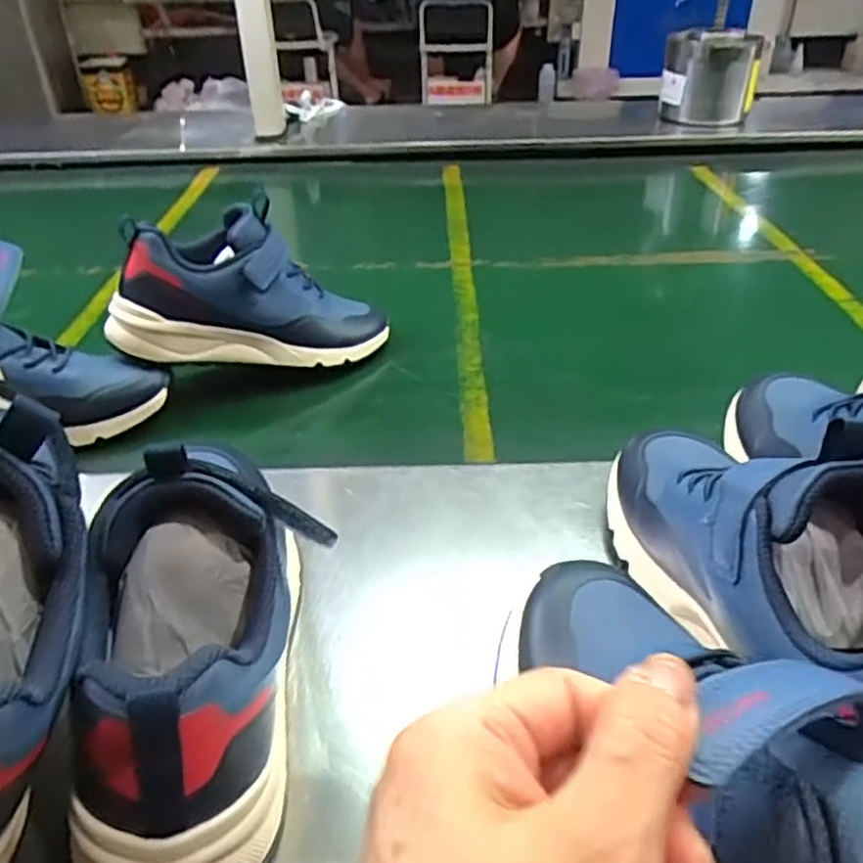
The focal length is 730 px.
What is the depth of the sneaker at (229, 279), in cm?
54.5
